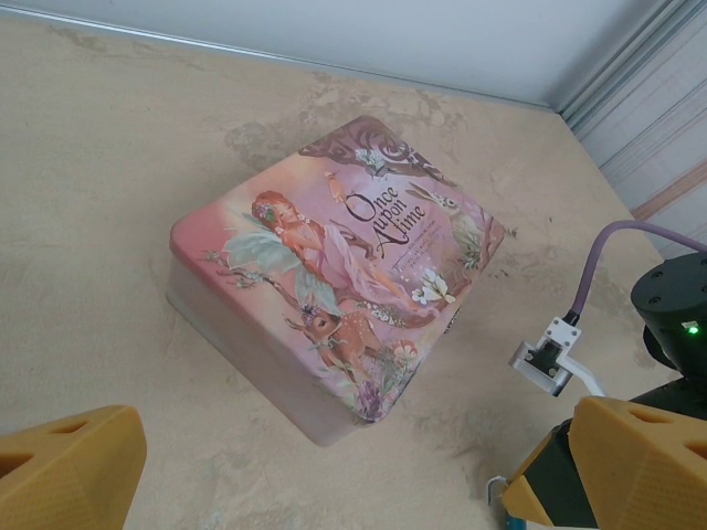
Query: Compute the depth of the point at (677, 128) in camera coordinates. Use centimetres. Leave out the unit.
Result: 71.4
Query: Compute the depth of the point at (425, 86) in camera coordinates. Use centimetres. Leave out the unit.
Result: 67.5
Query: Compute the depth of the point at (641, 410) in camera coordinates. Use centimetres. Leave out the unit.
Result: 8.2
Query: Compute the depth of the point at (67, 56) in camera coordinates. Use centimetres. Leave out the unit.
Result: 42.2
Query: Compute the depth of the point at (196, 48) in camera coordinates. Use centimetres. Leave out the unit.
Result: 50.8
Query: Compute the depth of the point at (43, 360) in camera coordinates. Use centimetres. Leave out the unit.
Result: 27.8
